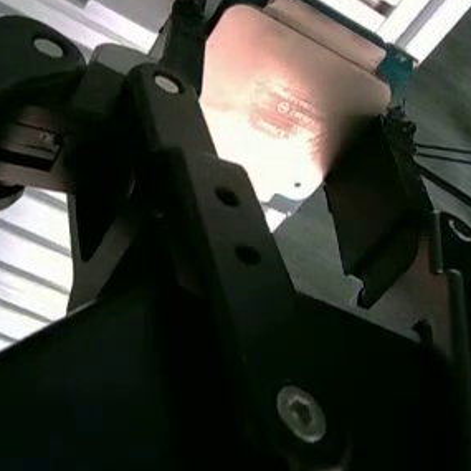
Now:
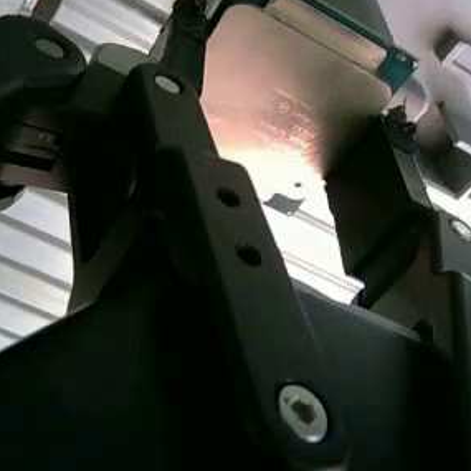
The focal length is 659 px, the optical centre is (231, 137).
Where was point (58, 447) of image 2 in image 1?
on the gripper
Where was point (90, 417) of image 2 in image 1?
on the gripper
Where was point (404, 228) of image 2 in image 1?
on the gripper
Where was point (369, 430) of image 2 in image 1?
on the gripper
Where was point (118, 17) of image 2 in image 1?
out of view
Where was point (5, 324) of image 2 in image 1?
out of view
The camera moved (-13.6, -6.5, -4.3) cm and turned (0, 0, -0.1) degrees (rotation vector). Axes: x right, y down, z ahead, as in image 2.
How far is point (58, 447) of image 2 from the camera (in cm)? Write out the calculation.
Same point in image 1: it moves with the camera, so can't triangulate
Estimated depth: about 5.7 cm
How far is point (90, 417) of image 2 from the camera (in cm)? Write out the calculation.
Same point in image 1: it moves with the camera, so can't triangulate
Estimated depth: about 6.1 cm
